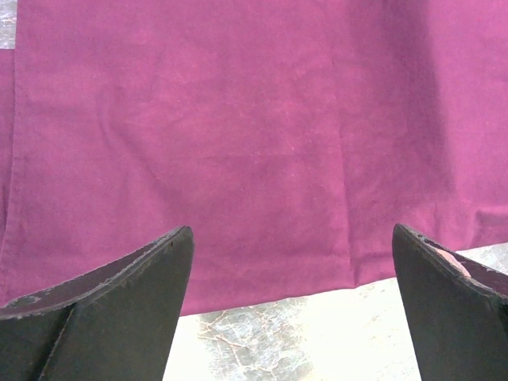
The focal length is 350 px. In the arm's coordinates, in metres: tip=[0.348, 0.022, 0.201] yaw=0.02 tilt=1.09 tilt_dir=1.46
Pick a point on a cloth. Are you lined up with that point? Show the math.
Cloth: pixel (291, 122)
Spot straight below the gripper: (246, 246)
Gap right in the picture ≈ 0.045 m
Gap up in the picture ≈ 0.127 m
Picture right, in the arm's axes = (cos(yaw), sin(yaw)) = (cos(0.02), sin(0.02)) = (1.000, 0.020)
Picture up, in the arm's axes = (-sin(yaw), cos(yaw)) = (-0.020, 1.000)
Move = gap right * picture right + gap up * picture up = 0.045 * (1.000, 0.020) + 0.127 * (-0.020, 1.000) = (0.042, 0.128) m
Goal = tip + move = (0.348, 0.022) + (0.042, 0.128) = (0.390, 0.150) m
Distance to move = sqrt(0.042^2 + 0.128^2) = 0.135 m
Lined up (within 0.02 m)? 0.135 >= 0.02, so no
